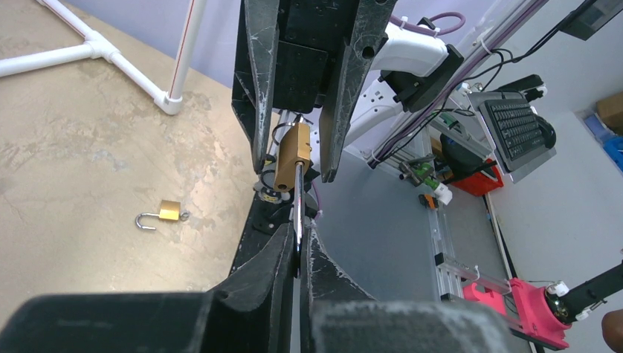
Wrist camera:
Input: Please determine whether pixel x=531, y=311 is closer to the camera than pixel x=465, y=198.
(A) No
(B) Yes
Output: B
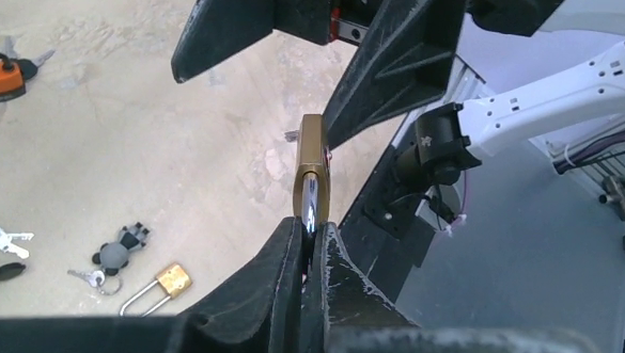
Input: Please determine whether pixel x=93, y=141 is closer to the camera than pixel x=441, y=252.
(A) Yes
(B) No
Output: A
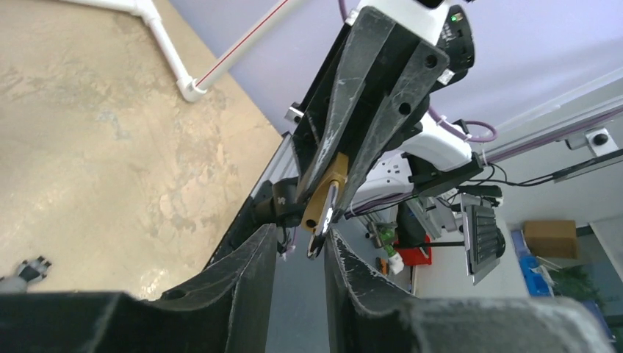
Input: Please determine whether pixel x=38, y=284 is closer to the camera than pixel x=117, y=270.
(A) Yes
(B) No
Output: A
